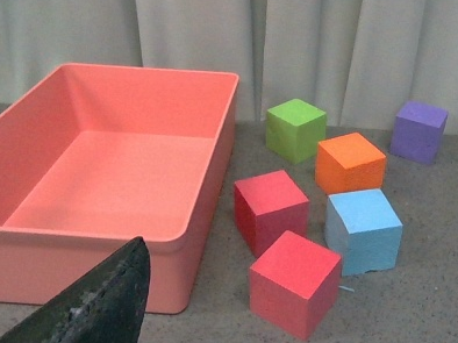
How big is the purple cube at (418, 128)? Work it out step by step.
Actual size ≈ 8.0 cm
Edge pixels: (410, 158), (425, 104)
Size in pixels = √((425 − 410)² + (158 − 104)²) = 56 px
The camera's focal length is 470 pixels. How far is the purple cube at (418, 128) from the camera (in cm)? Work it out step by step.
Depth = focal length × actual size / size in pixels = 470 × 8.0 / 56 = 67.1 cm
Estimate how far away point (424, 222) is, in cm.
55.1
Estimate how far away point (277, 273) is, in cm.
39.0
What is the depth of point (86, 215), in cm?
52.6
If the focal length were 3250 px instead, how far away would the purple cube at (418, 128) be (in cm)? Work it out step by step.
Depth = focal length × actual size / size in pixels = 3250 × 8.0 / 56 = 464.3 cm
